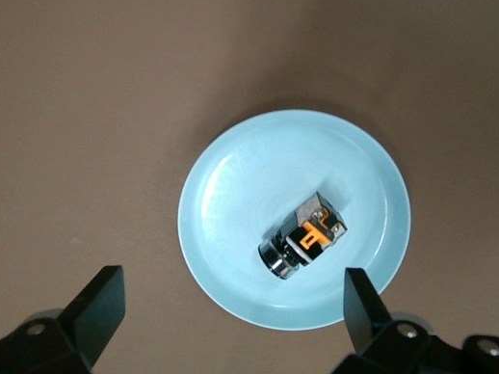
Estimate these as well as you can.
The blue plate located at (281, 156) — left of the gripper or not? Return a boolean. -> False
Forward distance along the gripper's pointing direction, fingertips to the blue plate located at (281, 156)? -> 140 mm.
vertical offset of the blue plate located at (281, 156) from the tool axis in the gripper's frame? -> 42 mm up.
